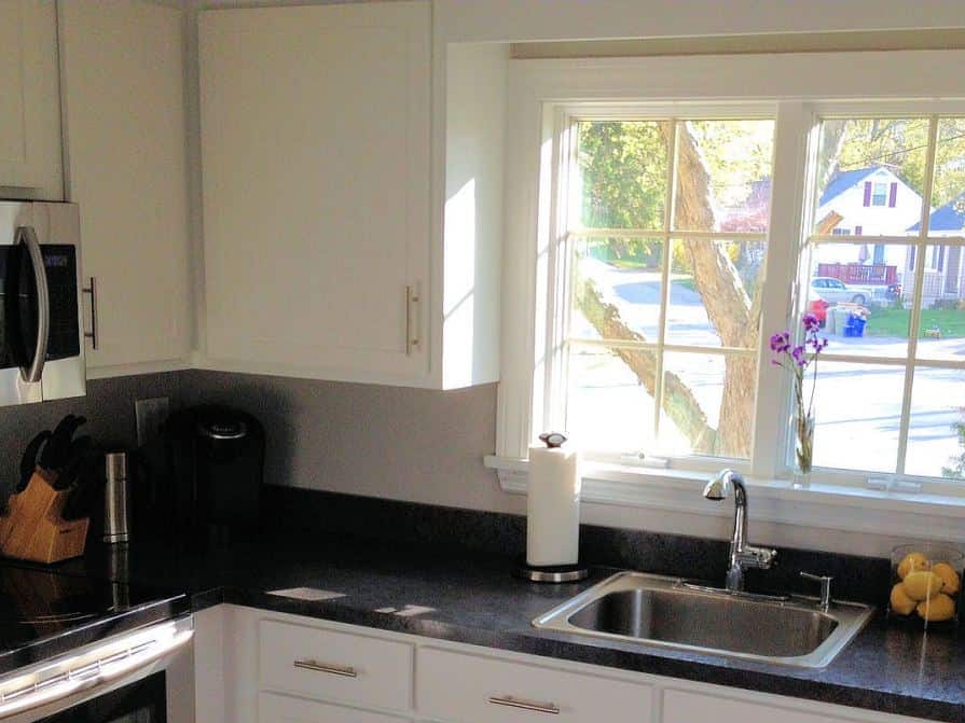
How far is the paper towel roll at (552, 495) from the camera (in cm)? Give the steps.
Opposite edges: (555, 431), (553, 572)
True span ≈ 30.9 cm
Span in pixels = √((555 - 553)² + (572 - 431)²) = 141 px
Focal length ≈ 1350 px
Distance = focal length · true span / span in pixels = 1350 · 30.9 / 141 = 295.9 cm
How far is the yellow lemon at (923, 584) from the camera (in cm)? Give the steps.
Opposite edges: (896, 584), (944, 584)
True span ≈ 9.4 cm
Span in pixels = 944 - 896 = 48 px
Distance = focal length · true span / span in pixels = 1350 · 9.4 / 48 = 264.4 cm
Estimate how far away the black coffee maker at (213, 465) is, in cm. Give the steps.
Opposite edges: (211, 403), (211, 544)
True span ≈ 33.1 cm
Span in pixels = 544 - 403 = 141 px
Distance = focal length · true span / span in pixels = 1350 · 33.1 / 141 = 316.9 cm
